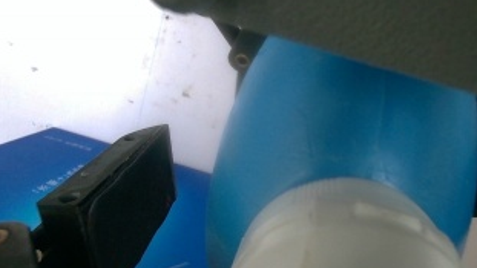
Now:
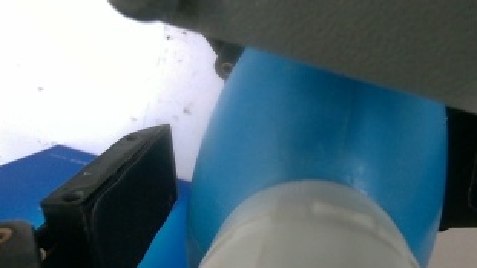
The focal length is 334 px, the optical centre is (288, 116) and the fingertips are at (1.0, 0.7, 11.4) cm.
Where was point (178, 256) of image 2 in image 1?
[175, 241]
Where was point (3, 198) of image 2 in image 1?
out of view
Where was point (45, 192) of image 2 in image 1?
[40, 177]
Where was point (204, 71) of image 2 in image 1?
[206, 53]
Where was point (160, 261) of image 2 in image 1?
[157, 247]
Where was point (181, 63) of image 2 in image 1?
[181, 44]
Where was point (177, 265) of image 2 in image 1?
[174, 249]
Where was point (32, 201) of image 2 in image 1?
[28, 187]
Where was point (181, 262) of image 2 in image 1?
[180, 246]
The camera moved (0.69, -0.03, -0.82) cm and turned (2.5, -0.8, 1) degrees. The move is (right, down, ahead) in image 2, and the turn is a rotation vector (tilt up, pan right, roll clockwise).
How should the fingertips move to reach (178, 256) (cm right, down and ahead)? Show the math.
Same point in image 1: (175, 241)
Lens distortion: small
Without the rotation = (175, 241) rotated by (-2.5, 0.8, -1) degrees = (181, 259)
Disparity in x = 181 - 178 = 3 px, too small to triangulate
Depth by eye: about 24.6 cm
Right of the camera = (x - centre x) * depth / focal length = (178 - 288) * 24.6 / 334 = -8.1 cm
Down from the camera = (y - centre y) * depth / focal length = (256 - 116) * 24.6 / 334 = 10.3 cm
Offset = (right, down, depth) - fingertips = (-8.1, 10.3, 24.6) - (1.0, 0.7, 11.4) = (-9.1, 9.6, 13.2) cm
Is that point where the fingertips would close? no
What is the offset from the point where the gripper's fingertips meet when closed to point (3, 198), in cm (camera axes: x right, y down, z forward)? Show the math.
Same point in image 1: out of view, so can't triangulate
Depth by eye: about 25.1 cm
Right of the camera: about -21.7 cm
Down from the camera: about 6.2 cm
Offset = (right, down, depth) - fingertips = (-21.7, 6.2, 25.1) - (1.0, 0.7, 11.4) = (-22.7, 5.5, 13.7) cm
Is that point where the fingertips would close? no
